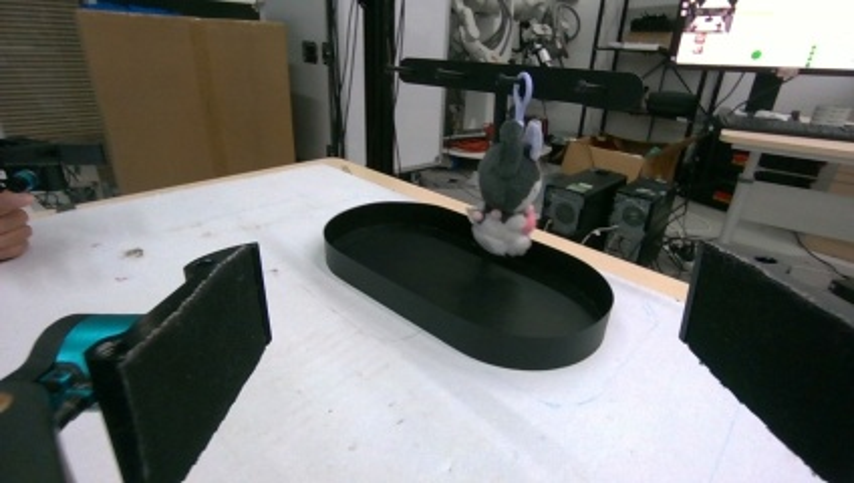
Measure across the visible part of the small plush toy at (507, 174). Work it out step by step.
Physical size: about 15.4 cm
Edge pixels: (495, 254), (524, 73)
Size in pixels = sqrt((524 - 495)^2 + (254 - 73)^2) = 183 px
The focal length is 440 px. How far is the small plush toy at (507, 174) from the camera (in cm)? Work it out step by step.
Distance = focal length * physical size / size in pixels = 440 * 15.4 / 183 = 37.0 cm
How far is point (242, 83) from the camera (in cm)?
190.9
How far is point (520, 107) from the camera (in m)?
0.350
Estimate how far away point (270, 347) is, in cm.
32.6
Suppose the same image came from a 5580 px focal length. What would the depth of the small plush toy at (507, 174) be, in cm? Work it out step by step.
Distance = focal length * physical size / size in pixels = 5580 * 15.4 / 183 = 469.6 cm
